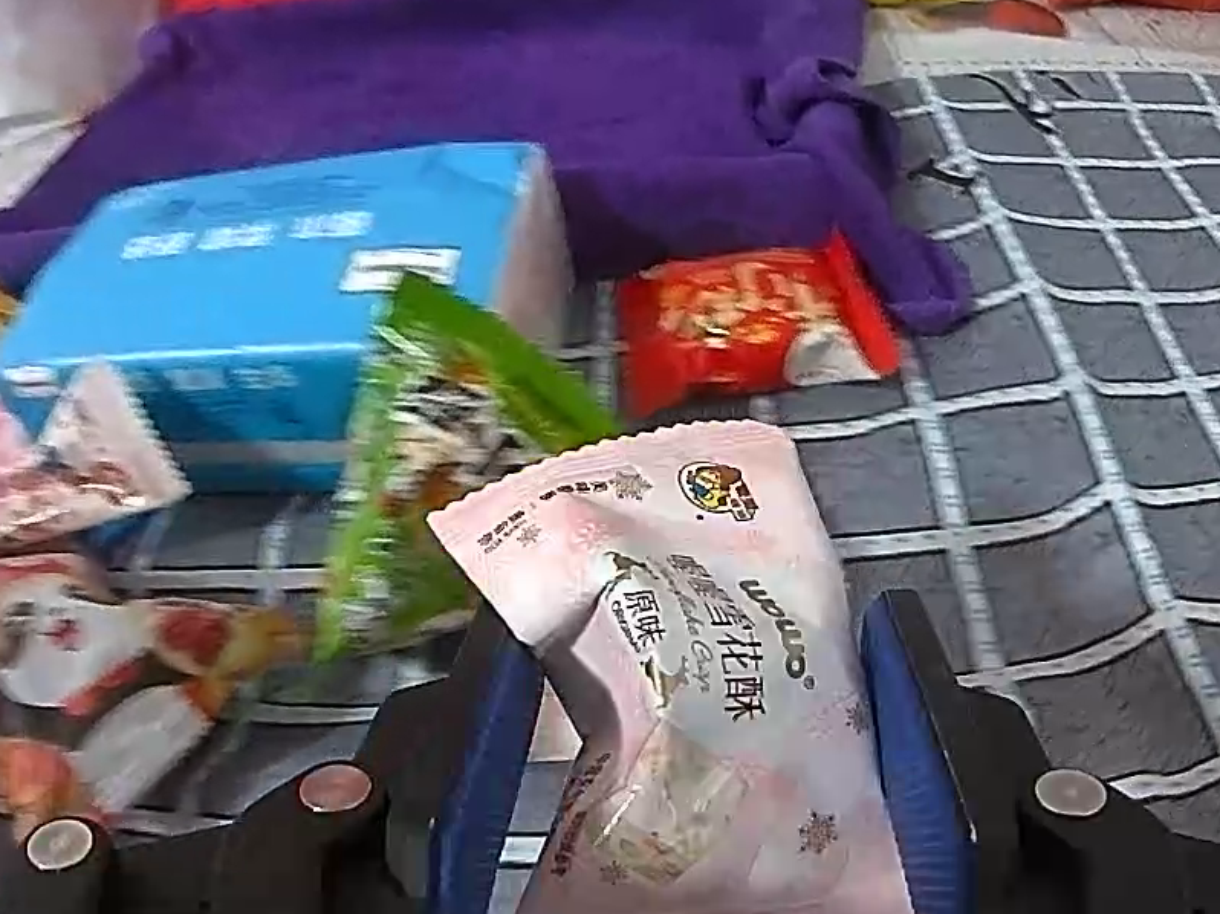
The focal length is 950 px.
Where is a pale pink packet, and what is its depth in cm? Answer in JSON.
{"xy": [671, 576], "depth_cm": 10.6}
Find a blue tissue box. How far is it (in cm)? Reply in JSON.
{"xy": [230, 294], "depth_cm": 21.3}
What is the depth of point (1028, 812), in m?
0.073
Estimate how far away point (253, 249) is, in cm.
22.3
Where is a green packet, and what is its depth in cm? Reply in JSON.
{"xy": [459, 398], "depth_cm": 17.4}
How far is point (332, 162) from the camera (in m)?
0.252
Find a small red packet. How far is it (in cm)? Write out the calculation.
Position in the image: (757, 321)
Edges: (624, 343), (878, 302)
Size in the image = √((878 − 624)² + (343 − 302)²) = 257 px
True size ≈ 7.1 cm
Distance from the camera = focal length × true size ÷ size in the image = 950 × 7.1 ÷ 257 = 26.2 cm
